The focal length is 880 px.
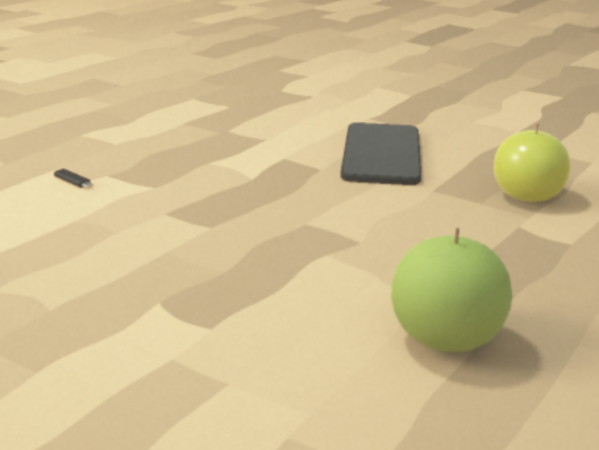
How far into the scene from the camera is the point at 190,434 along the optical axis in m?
0.48

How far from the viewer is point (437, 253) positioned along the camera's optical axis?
0.53 metres

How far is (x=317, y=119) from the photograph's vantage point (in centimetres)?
97.3

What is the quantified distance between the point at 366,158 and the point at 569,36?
703 millimetres

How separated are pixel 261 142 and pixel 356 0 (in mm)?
806

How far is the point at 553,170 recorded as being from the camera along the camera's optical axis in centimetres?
73.8

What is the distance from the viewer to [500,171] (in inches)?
29.80

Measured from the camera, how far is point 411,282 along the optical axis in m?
0.53

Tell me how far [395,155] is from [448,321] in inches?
13.92

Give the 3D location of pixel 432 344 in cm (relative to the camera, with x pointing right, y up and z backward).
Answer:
(8.1, -7.2, -53.4)

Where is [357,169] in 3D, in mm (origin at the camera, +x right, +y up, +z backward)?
(54, 52, -815)

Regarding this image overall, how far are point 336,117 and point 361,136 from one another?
88 millimetres

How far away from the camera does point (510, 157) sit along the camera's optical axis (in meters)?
0.75

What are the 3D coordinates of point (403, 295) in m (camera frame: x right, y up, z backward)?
(0.063, -0.043, -0.532)

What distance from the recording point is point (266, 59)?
1205 millimetres

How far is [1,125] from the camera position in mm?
929

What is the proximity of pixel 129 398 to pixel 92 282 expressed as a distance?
14.3 cm
